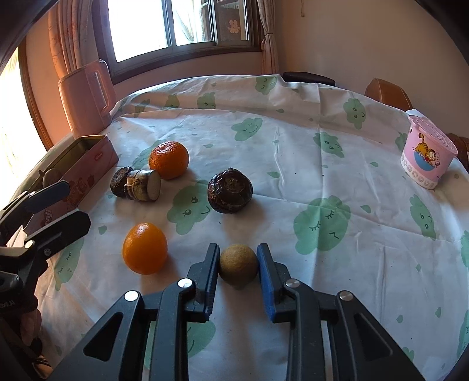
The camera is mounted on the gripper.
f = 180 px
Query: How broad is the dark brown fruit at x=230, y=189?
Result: 40 millimeters
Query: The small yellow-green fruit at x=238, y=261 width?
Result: 25 millimeters
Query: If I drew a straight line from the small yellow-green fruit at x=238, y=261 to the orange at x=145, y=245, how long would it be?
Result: 63 millimeters
